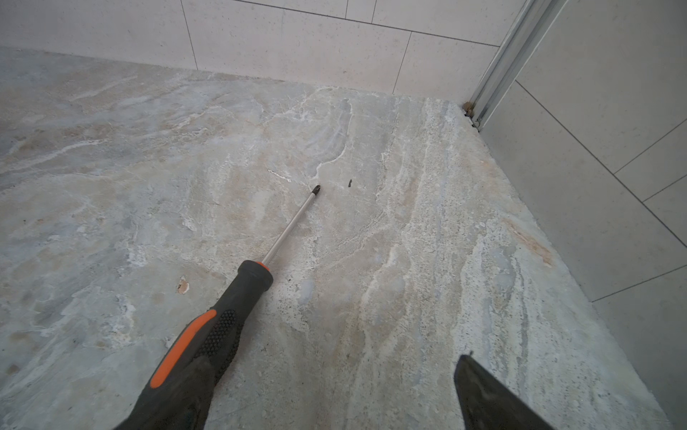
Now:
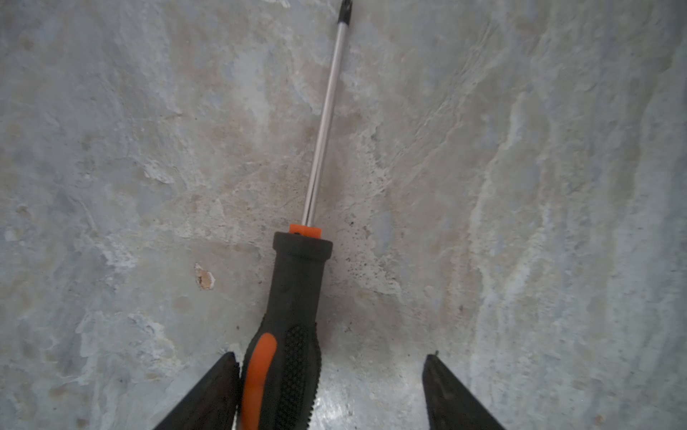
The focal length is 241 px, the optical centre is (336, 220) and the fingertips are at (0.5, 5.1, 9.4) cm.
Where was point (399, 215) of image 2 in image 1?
[319, 284]
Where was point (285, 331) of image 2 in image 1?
[224, 310]
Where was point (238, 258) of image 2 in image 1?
[210, 280]
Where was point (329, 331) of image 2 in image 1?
[249, 346]
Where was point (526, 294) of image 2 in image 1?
[394, 358]
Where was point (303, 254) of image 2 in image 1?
[255, 274]
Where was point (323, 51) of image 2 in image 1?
[300, 200]
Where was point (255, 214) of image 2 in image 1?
[234, 259]
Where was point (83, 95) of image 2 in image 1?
[174, 183]
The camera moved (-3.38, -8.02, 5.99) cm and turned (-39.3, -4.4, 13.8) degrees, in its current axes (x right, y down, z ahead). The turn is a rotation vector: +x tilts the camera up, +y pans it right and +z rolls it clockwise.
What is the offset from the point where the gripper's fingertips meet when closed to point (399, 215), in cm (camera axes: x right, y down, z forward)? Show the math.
Same point in image 1: (319, 284)
Lens distortion: small
Corrected for the turn = (319, 284) rotated by (39.3, 4.4, -13.8) degrees = (333, 112)
Shift in y = 112 - 215 = -103 px
Pixels from centre = 112 - 220 = -108 px
Depth = (focal length * move down - pixels from centre * move ahead) / shift = (241 * (-8.02) - (-108) * 5.99) / (-103) = (-1932.82 - (-646.92)) / (-103) = -1285.9 / (-103) = 12.5 cm
Right of the camera = (x - centre x) * depth / focal length = (399 - 336) * 12.5 / 241 = 3.3 cm
Down from the camera = (y - centre y) * depth / focal length = (215 - 220) * 12.5 / 241 = -0.3 cm
From the fingertips = (right, down, depth) - fingertips = (3.3, -0.3, 12.5) - (0.5, 5.1, 9.4) = (2.8, -5.4, 3.1) cm
Would closing now pinch that exact spot? no
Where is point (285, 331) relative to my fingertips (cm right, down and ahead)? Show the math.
Same point in image 1: (224, 310)
Lens distortion: small
Corrected for the turn = (224, 310) rotated by (39.3, 4.4, -13.8) degrees = (253, 160)
Shift in y = 160 - 331 = -171 px
Pixels from centre = 160 - 220 = -60 px
Depth = (focal length * move down - pixels from centre * move ahead) / shift = (241 * (-8.02) - (-60) * 5.99) / (-171) = (-1932.82 - (-359.4)) / (-171) = -1573.42 / (-171) = 9.2 cm
Right of the camera ≈ -1.9 cm
Down from the camera ≈ 3.9 cm
From the fingertips = (right, down, depth) - fingertips = (-1.9, 3.9, 9.2) - (0.5, 5.1, 9.4) = (-2.4, -1.2, -0.2) cm
Would closing now pinch that exact spot? maybe
